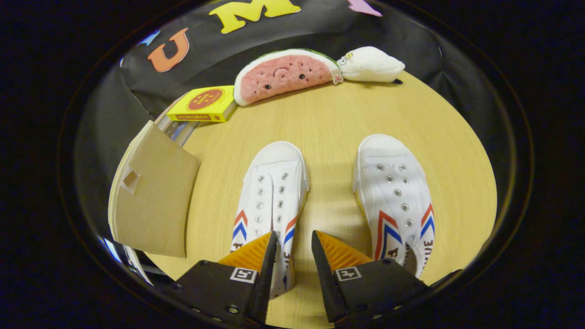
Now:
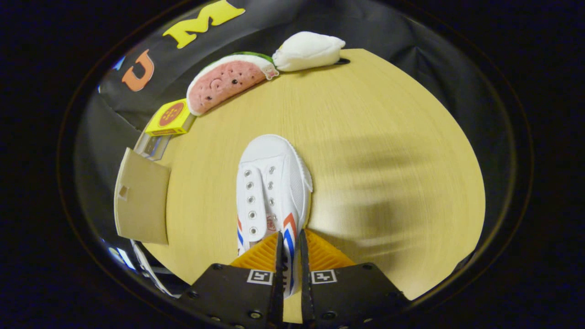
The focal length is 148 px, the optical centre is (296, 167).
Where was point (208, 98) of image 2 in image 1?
[267, 86]
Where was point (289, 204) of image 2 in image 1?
[428, 194]
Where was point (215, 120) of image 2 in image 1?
[274, 112]
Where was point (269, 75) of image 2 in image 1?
[335, 79]
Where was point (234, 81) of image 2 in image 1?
[301, 76]
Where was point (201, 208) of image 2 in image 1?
hidden
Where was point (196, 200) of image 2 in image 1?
hidden
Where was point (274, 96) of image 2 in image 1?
[350, 100]
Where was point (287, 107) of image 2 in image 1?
[371, 113]
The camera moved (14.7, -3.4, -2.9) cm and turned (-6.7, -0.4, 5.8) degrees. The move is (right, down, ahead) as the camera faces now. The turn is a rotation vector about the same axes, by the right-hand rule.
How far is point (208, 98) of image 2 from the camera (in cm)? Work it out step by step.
Same point in image 1: (267, 86)
Lens distortion: too large to triangulate
Depth by eye ≈ 30.9 cm
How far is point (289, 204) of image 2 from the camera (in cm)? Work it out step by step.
Same point in image 1: (428, 194)
Lens distortion: too large to triangulate
Depth by eye ≈ 13.5 cm
